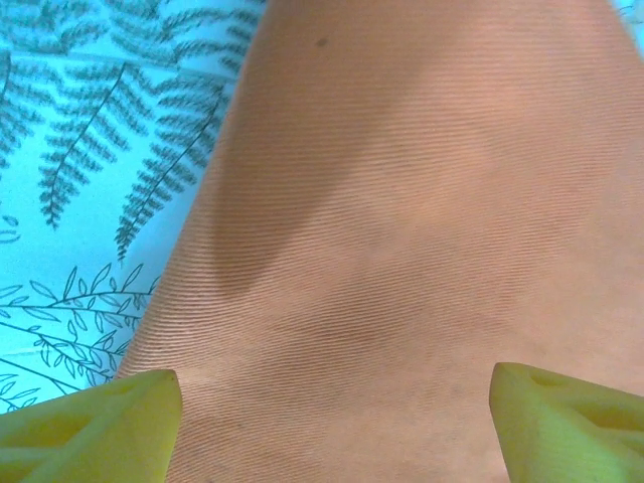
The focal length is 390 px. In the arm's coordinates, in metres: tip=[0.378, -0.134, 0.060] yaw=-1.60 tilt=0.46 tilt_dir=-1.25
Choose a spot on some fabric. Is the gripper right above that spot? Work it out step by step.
Fabric: pixel (117, 88)
Where the gripper would land: (288, 326)
Offset right in the image ≈ -0.037 m
Offset up in the image ≈ 0.070 m
Image right, in the arm's axes = (cos(yaw), sin(yaw)) = (cos(-1.60), sin(-1.60)) = (-0.029, -1.000)
Image up, in the arm's axes = (-sin(yaw), cos(yaw)) = (1.000, -0.029)
Move = offset right * image right + offset up * image up = -0.037 * (-0.029, -1.000) + 0.070 * (1.000, -0.029) = (0.071, 0.035) m
Target = tip + move = (0.378, -0.134) + (0.071, 0.035) = (0.449, -0.099) m
Distance to move = sqrt(0.071^2 + 0.035^2) = 0.079 m
Lined up (within 0.02 m)? 0.079 >= 0.02, so no
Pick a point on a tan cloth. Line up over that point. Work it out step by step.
Tan cloth: pixel (417, 216)
Where the gripper would land: (288, 326)
Offset right in the image ≈ 0.041 m
Offset up in the image ≈ 0.032 m
Image right, in the arm's axes = (cos(yaw), sin(yaw)) = (cos(-1.60), sin(-1.60)) = (-0.029, -1.000)
Image up, in the arm's axes = (-sin(yaw), cos(yaw)) = (1.000, -0.029)
Move = offset right * image right + offset up * image up = 0.041 * (-0.029, -1.000) + 0.032 * (1.000, -0.029) = (0.031, -0.042) m
Target = tip + move = (0.378, -0.134) + (0.031, -0.042) = (0.409, -0.176) m
Distance to move = sqrt(0.031^2 + (-0.042)^2) = 0.052 m
Lined up to begin with (within 0.02 m)? 0.052 >= 0.02, so no
